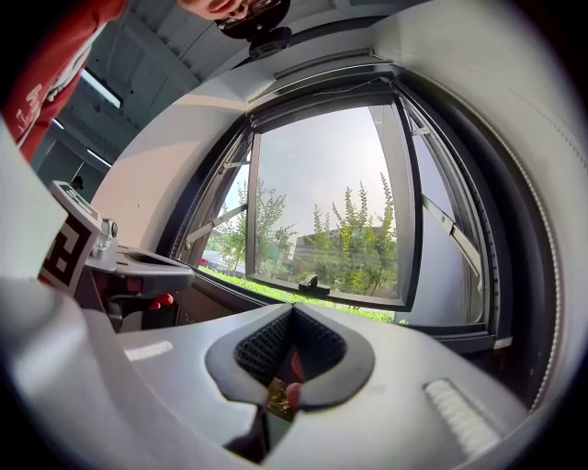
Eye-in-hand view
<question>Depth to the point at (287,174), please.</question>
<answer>about 58.3 cm</answer>
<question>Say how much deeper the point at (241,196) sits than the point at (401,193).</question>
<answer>about 23.2 cm</answer>
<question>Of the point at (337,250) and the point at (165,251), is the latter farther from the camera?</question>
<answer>no</answer>
